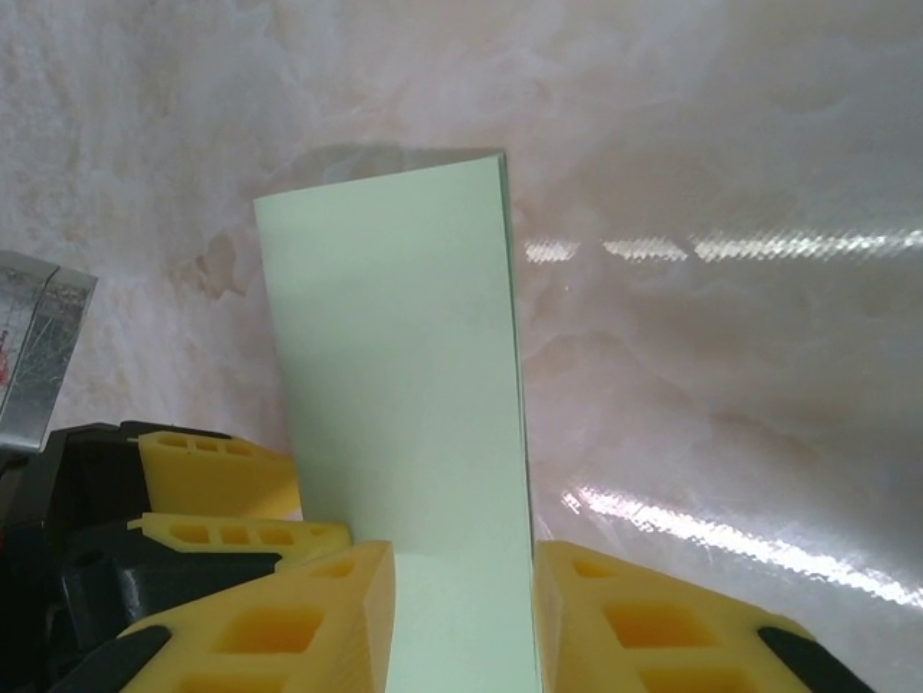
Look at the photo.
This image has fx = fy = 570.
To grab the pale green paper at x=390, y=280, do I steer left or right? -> The side of the gripper that the pale green paper is on is the left.
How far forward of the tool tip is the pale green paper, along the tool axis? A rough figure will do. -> The fingertips would come level with the pale green paper after a forward move of 80 millimetres.
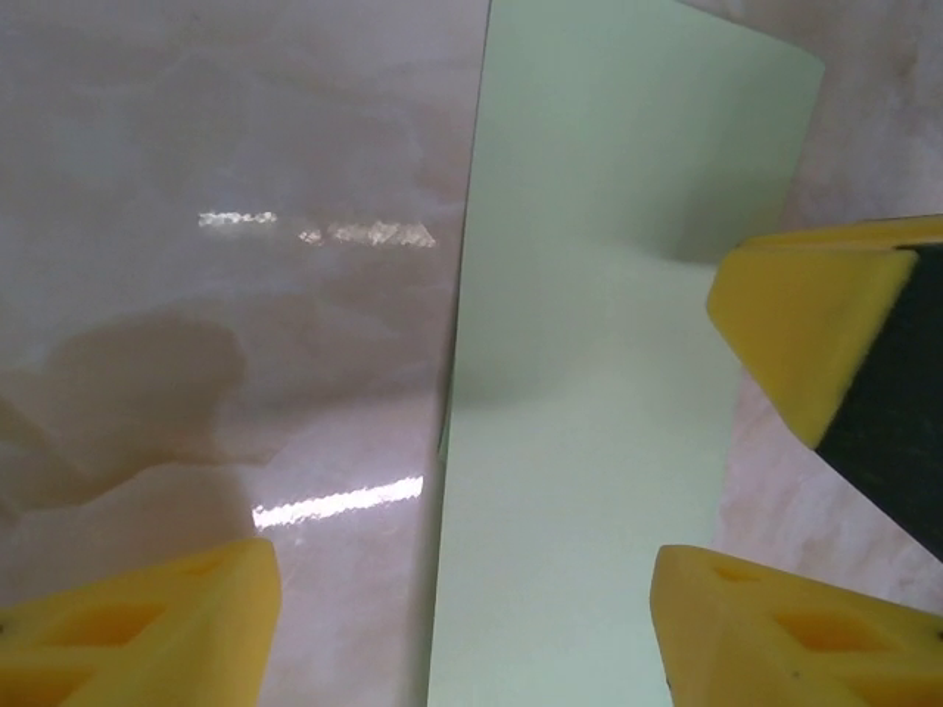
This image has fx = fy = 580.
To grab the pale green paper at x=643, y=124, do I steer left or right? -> The side of the gripper that the pale green paper is on is the right.
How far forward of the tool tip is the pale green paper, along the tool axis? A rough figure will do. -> The fingertips would come level with the pale green paper after a forward move of 62 millimetres.
